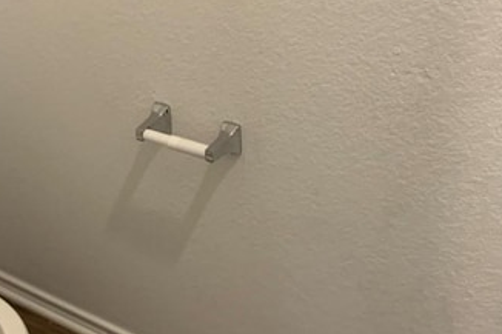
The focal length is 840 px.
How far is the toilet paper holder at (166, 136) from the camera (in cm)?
143.2
